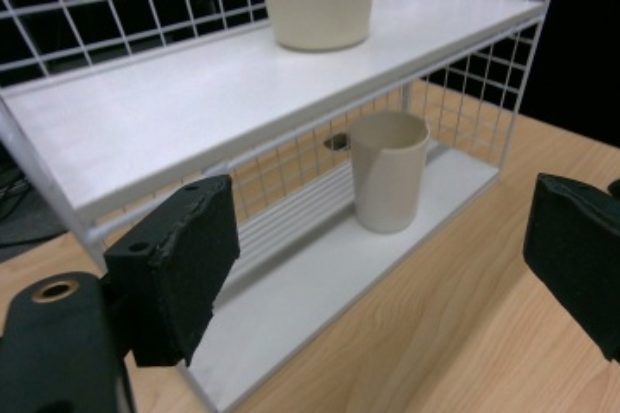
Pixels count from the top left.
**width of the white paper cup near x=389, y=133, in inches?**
Around 2.5 inches

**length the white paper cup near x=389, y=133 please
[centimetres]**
Around 11.9 centimetres

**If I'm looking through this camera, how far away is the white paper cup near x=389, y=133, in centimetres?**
Around 37.3 centimetres

